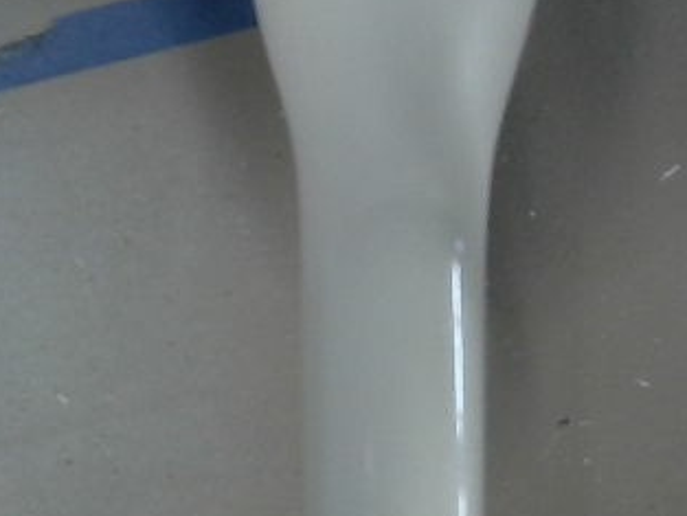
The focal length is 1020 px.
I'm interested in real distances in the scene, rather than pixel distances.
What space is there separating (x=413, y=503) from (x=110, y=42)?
0.098 metres

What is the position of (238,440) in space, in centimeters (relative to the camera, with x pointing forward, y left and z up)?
(21.9, 2.3, -3.9)

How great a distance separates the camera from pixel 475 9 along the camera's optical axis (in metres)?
0.121

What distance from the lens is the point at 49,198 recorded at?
0.614 feet

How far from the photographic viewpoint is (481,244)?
0.427 ft

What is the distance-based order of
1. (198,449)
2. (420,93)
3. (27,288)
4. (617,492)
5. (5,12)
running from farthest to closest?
(617,492)
(198,449)
(27,288)
(5,12)
(420,93)

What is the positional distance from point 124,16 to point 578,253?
104 mm

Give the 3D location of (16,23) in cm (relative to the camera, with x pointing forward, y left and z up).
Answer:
(17.3, 5.6, 4.0)

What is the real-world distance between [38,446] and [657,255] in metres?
0.137

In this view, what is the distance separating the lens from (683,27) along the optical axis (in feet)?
0.652

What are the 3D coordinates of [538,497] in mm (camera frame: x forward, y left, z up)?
(243, -46, -57)

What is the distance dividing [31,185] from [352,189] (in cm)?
8.5

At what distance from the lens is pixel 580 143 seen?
20.5cm

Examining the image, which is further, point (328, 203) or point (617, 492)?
point (617, 492)

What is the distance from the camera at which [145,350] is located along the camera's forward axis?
205 millimetres

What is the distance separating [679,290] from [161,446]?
117 mm

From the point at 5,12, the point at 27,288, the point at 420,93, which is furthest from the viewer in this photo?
the point at 27,288

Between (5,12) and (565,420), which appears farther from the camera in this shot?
(565,420)

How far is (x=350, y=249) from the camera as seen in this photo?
0.411 ft

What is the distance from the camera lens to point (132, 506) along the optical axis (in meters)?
0.220

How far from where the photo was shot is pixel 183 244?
7.73 inches

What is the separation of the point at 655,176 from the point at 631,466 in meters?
0.074

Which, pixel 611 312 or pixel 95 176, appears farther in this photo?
pixel 611 312
